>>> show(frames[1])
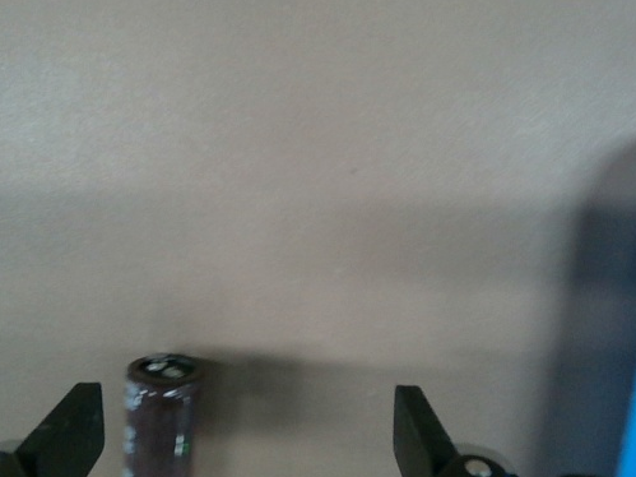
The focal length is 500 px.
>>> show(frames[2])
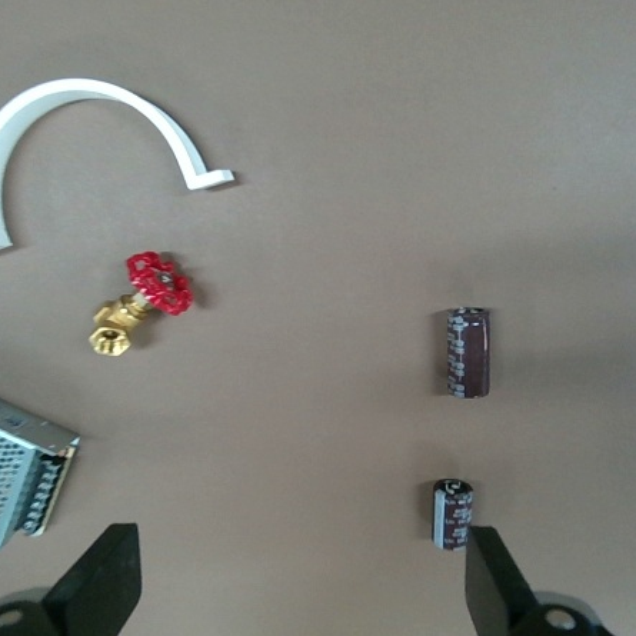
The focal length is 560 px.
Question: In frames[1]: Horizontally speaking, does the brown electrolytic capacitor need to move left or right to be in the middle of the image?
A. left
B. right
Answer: B

